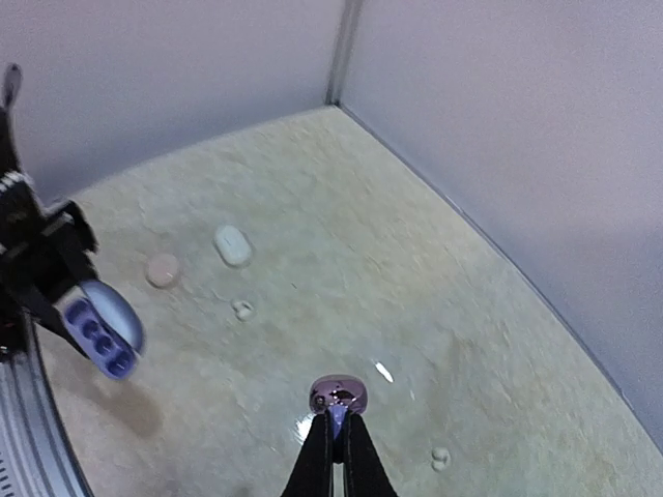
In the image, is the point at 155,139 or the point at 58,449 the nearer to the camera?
the point at 58,449

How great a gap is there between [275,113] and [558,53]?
1.933 feet

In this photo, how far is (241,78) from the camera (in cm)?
62.7

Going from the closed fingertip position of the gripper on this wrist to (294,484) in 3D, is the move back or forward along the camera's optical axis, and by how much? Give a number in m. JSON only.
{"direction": "back", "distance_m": 0.033}

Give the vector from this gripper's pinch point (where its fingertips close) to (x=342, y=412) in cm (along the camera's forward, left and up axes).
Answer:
(0.1, -0.2, 0.5)

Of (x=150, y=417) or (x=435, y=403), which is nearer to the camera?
(x=150, y=417)

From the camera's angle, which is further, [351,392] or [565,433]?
[565,433]

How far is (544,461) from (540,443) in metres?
0.028

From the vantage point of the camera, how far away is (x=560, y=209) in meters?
0.475

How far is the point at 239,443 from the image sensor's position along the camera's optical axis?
34.3 cm

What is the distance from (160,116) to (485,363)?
2.247 ft

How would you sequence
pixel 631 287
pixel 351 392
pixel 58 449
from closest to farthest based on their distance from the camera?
1. pixel 351 392
2. pixel 58 449
3. pixel 631 287

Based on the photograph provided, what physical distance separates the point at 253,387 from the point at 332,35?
2.272 ft

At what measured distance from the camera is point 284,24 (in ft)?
1.919

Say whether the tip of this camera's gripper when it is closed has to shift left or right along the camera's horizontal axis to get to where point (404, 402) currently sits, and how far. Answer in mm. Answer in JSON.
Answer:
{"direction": "right", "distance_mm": 88}

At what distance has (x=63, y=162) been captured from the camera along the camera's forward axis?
1.610ft

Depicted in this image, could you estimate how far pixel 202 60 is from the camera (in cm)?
54.3

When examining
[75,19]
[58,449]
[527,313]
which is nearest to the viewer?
[58,449]

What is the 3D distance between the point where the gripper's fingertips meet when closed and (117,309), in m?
0.166

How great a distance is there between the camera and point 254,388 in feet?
1.262

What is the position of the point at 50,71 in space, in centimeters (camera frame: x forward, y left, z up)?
(36.9, 42.8, 26.5)

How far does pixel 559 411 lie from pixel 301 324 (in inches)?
16.20

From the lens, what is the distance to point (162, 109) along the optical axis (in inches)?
22.20

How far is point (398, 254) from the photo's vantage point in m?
0.544

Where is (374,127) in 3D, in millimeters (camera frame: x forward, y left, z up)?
(752, -92, 265)

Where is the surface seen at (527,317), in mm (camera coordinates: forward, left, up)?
(513, -320, -115)

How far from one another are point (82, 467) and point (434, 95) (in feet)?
2.530
